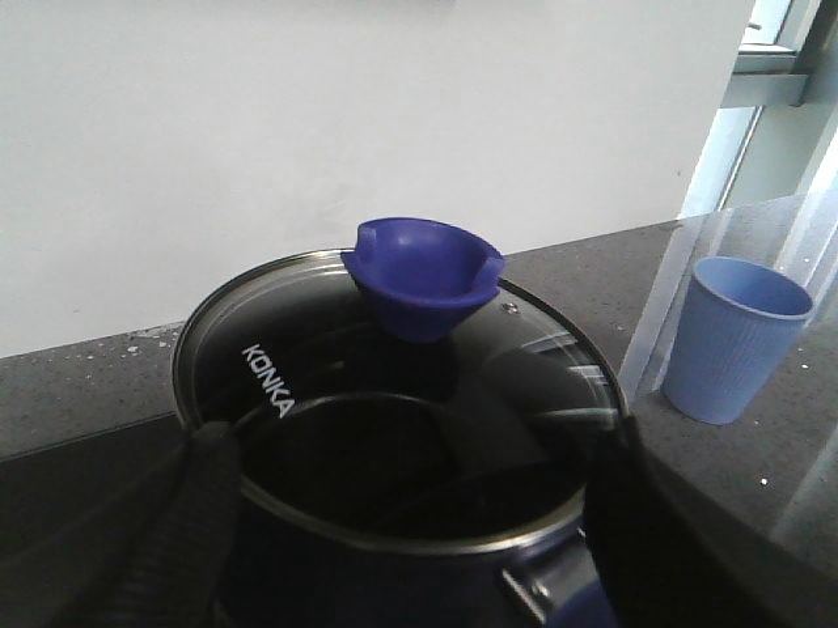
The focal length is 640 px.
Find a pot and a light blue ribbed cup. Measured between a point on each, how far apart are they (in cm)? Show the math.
Pot: pixel (414, 474), depth: about 19.4 cm
Light blue ribbed cup: pixel (746, 313), depth: about 42.1 cm
Offset in the image plane: about 21.7 cm
Depth offset = 42.1 - 19.4 = 22.7 cm
Distance = sqrt(offset in the image plane^2 + depth offset^2) = sqrt(21.7^2 + 22.7^2) = 31.4 cm
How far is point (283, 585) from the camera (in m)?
0.20
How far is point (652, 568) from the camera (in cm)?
8.9
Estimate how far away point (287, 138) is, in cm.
44.7
